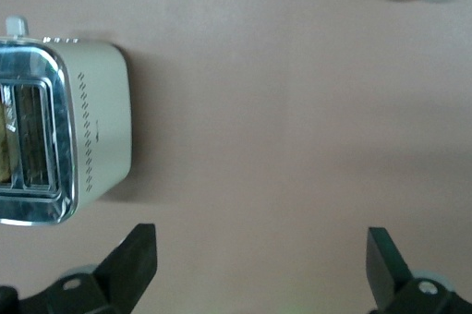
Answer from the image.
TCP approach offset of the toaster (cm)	29.2
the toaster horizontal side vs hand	left
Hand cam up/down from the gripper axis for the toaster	up
